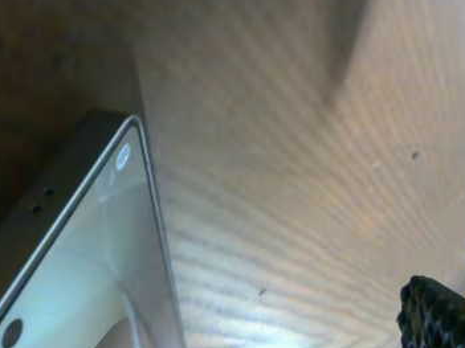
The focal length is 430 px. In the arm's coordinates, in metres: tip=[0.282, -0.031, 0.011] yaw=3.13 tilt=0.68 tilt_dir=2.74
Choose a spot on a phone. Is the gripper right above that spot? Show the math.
Phone: pixel (57, 289)
Spot straight below the gripper: (165, 229)
Gap right in the picture ≈ -0.029 m
Gap up in the picture ≈ 0.011 m, ignoring height (the point only appears below the landing spot because of the viewpoint)
Picture right, in the arm's axes = (cos(yaw), sin(yaw)) = (cos(3.13), sin(3.13)) = (-1.000, 0.012)
Picture up, in the arm's axes = (-sin(yaw), cos(yaw)) = (-0.012, -1.000)
Move = gap right × picture right + gap up × picture up = -0.029 × (-1.000, 0.012) + 0.011 × (-0.012, -1.000) = (0.029, -0.011) m
Target = tip + move = (0.282, -0.031) + (0.029, -0.011) = (0.311, -0.042) m
Length of the move = √(0.029² + (-0.011)²) = 0.031 m
Lined up (within 0.02 m)? 0.031 ≥ 0.02, so no
